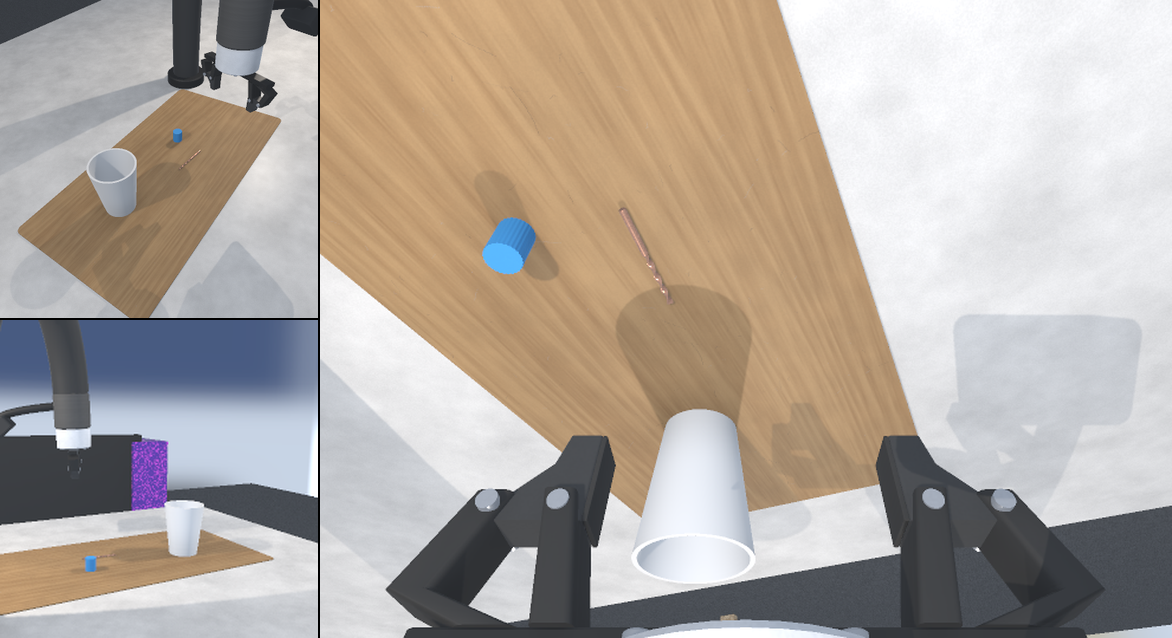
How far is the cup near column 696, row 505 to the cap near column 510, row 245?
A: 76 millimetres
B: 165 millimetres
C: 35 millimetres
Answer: B
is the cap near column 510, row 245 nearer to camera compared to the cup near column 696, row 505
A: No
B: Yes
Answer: B
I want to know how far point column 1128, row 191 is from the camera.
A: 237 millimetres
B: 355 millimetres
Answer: A
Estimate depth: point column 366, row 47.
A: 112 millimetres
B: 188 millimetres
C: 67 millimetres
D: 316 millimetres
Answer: B
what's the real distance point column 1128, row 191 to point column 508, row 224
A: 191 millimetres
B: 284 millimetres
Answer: B
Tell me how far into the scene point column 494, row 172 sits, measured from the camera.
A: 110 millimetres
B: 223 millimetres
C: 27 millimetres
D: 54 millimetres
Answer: B
